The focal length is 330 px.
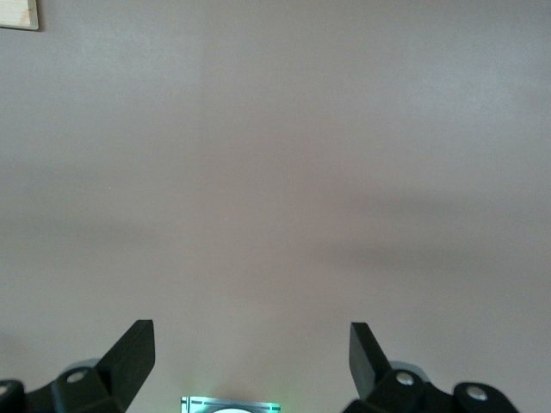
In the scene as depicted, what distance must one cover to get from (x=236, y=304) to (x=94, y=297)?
0.25 meters

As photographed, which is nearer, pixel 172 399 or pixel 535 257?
pixel 535 257

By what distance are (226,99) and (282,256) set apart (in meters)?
0.27

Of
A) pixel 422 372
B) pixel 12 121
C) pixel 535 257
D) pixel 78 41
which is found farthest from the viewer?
pixel 422 372

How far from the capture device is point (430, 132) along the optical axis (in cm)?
50.6

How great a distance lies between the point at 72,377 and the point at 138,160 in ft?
1.50

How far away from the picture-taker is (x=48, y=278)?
0.58 m

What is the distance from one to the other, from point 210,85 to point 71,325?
19.65 inches

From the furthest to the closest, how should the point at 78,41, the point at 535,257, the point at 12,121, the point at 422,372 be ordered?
the point at 422,372
the point at 535,257
the point at 12,121
the point at 78,41

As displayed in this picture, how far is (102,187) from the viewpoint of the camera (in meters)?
0.53

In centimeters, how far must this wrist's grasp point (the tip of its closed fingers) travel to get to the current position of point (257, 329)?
47.4

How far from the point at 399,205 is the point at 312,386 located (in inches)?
15.46

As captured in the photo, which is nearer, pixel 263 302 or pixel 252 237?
pixel 252 237

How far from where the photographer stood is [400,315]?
60.1 centimetres

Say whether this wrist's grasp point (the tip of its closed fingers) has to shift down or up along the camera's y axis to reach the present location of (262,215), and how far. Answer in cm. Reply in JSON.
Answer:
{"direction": "up", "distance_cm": 4.7}

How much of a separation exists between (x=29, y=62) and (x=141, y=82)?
0.16 meters

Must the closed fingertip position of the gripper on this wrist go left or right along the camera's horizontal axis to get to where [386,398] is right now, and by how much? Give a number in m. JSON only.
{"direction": "right", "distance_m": 0.042}

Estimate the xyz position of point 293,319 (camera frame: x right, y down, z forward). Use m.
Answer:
(0.028, 0.203, 0.603)

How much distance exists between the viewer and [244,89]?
48.8 cm

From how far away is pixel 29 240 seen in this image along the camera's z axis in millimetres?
556

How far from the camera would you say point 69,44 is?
46.9 cm

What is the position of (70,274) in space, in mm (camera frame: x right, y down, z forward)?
(-361, 115, 575)

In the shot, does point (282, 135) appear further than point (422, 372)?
No

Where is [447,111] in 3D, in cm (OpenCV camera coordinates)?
(25.5, -14.5, 49.7)

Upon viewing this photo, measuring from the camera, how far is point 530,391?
2.135ft

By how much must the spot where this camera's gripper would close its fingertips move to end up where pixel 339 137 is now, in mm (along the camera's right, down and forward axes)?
(105, -168, 345)

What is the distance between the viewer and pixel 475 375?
2.101ft
